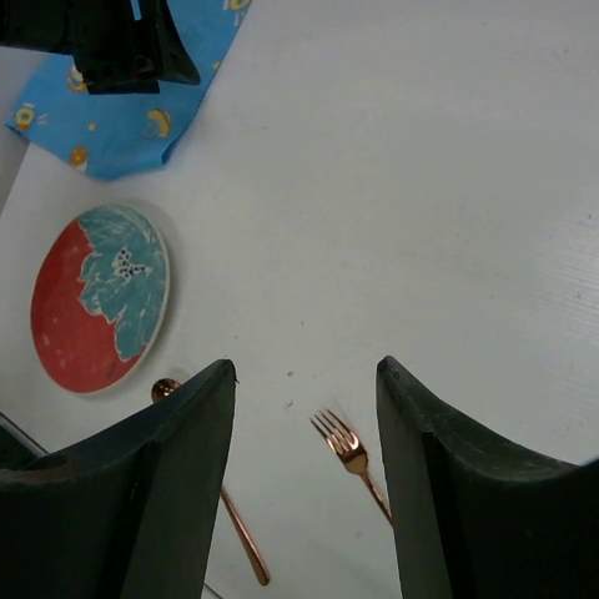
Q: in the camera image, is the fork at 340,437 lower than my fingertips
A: Yes.
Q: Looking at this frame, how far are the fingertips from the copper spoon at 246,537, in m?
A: About 0.342 meters.
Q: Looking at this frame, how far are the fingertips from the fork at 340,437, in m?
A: About 0.275 meters.
